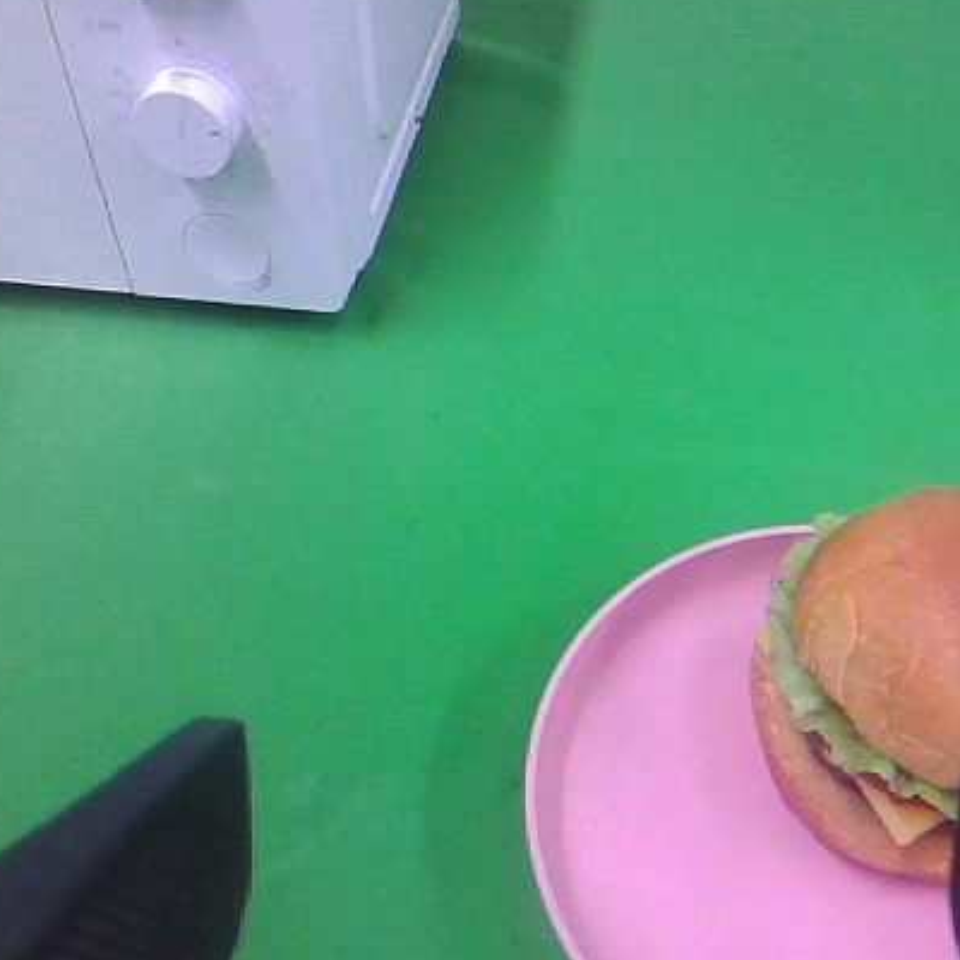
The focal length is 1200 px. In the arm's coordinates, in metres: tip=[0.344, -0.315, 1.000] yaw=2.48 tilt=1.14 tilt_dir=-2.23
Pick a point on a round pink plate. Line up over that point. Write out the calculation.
Round pink plate: at (666, 894)
Spot straight below the gripper: below the picture
Gap right in the picture ≈ 0.019 m
Gap up in the picture ≈ 0.107 m
Picture right, in the arm's axes = (cos(yaw), sin(yaw)) = (cos(2.48), sin(2.48)) = (-0.789, 0.614)
Picture up, in the arm's axes = (-sin(yaw), cos(yaw)) = (-0.614, -0.789)
Move = gap right × picture right + gap up × picture up = 0.019 × (-0.789, 0.614) + 0.107 × (-0.614, -0.789) = (-0.081, -0.073) m
Target = tip + move = (0.344, -0.315) + (-0.081, -0.073) = (0.263, -0.388) m
Distance to move = √((-0.081)² + (-0.073)²) = 0.109 m
Lined up before the move (within 0.02 m)? 0.109 ≥ 0.02, so no
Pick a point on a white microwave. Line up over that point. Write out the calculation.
White microwave: at (138, 138)
Spot straight below the gripper: below the picture
Gap right in the picture ≈ -0.170 m
Gap up in the picture ≈ 0.342 m
Picture right, in the arm's axes = (cos(yaw), sin(yaw)) = (cos(2.48), sin(2.48)) = (-0.789, 0.614)
Picture up, in the arm's axes = (-sin(yaw), cos(yaw)) = (-0.614, -0.789)
Move = gap right × picture right + gap up × picture up = -0.170 × (-0.789, 0.614) + 0.342 × (-0.614, -0.789) = (-0.076, -0.374) m
Target = tip + move = (0.344, -0.315) + (-0.076, -0.374) = (0.268, -0.689) m
Distance to move = √((-0.076)² + (-0.374)²) = 0.382 m
Lined up before the move (within 0.02 m)? 0.382 ≥ 0.02, so no
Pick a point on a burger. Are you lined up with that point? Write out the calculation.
Burger: at (956, 670)
Spot straight below the gripper: below the picture
Gap right in the picture ≈ 0.090 m
Gap up in the picture ≈ 0.123 m
Picture right, in the arm's axes = (cos(yaw), sin(yaw)) = (cos(2.48), sin(2.48)) = (-0.789, 0.614)
Picture up, in the arm's axes = (-sin(yaw), cos(yaw)) = (-0.614, -0.789)
Move = gap right × picture right + gap up × picture up = 0.090 × (-0.789, 0.614) + 0.123 × (-0.614, -0.789) = (-0.147, -0.042) m
Target = tip + move = (0.344, -0.315) + (-0.147, -0.042) = (0.197, -0.357) m
Distance to move = √((-0.147)² + (-0.042)²) = 0.153 m
Lined up (within 0.02 m)? 0.153 ≥ 0.02, so no
